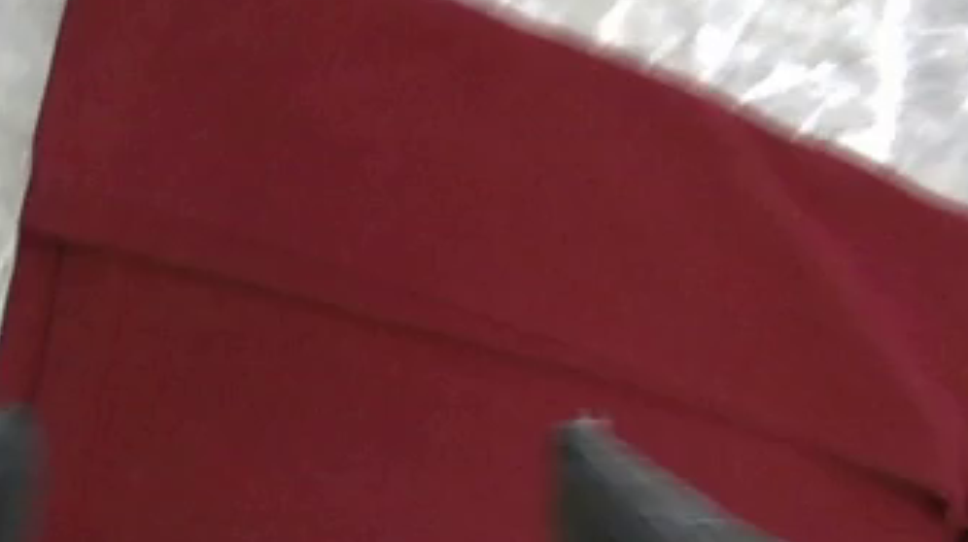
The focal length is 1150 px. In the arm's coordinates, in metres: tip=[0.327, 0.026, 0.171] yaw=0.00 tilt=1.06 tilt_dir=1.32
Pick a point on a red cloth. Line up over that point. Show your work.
Red cloth: at (365, 231)
Going straight down, the gripper lands at: (64, 444)
Gap right in the picture ≈ 0.082 m
Gap up in the picture ≈ 0.061 m
Picture right, in the arm's axes = (cos(yaw), sin(yaw)) = (cos(0.00), sin(0.00)) = (1.000, 0.000)
Picture up, in the arm's axes = (-sin(yaw), cos(yaw)) = (0.000, 1.000)
Move = gap right × picture right + gap up × picture up = 0.082 × (1.000, 0.000) + 0.061 × (0.000, 1.000) = (0.082, 0.061) m
Goal = tip + move = (0.327, 0.026) + (0.082, 0.061) = (0.409, 0.087) m
Length of the move = √(0.082² + 0.061²) = 0.102 m
Lined up before the move (within 0.02 m)? 0.102 ≥ 0.02, so no
